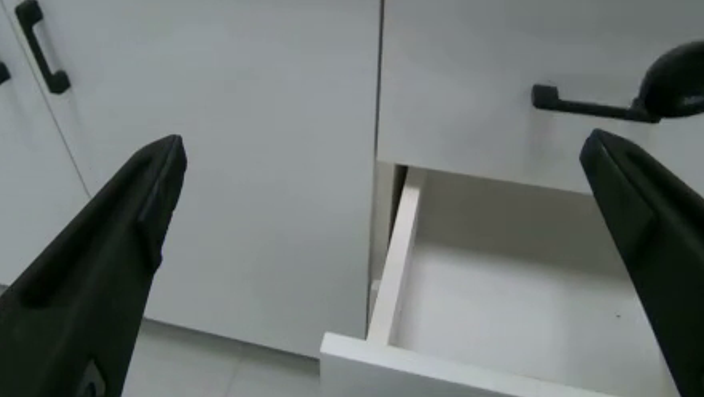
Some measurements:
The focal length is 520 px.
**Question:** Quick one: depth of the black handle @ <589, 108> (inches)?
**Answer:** 16.9 inches.

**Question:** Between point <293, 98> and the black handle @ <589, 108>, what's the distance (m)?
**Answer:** 0.267 meters.

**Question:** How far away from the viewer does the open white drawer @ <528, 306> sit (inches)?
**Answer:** 24.7 inches.

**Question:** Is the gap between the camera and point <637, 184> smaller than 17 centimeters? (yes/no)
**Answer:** Yes.

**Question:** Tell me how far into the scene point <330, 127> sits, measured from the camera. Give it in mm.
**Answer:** 524 millimeters.

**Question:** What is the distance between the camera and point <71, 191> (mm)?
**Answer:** 691 millimeters.

